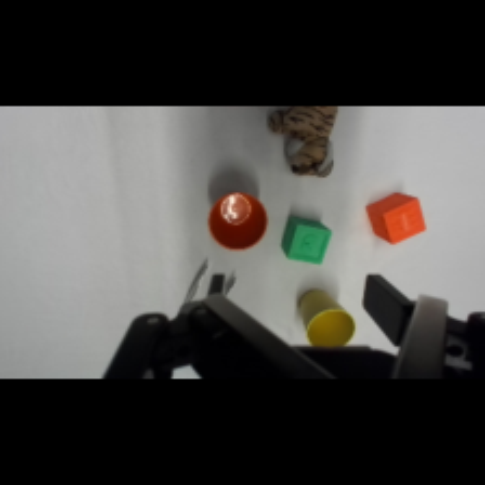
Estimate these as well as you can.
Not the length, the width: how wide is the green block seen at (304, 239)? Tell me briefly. 6.6cm, roughly.
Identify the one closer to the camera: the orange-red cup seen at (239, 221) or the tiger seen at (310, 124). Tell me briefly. Pretty sure it's the tiger.
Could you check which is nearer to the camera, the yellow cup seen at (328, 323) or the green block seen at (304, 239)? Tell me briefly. Looks like the green block.
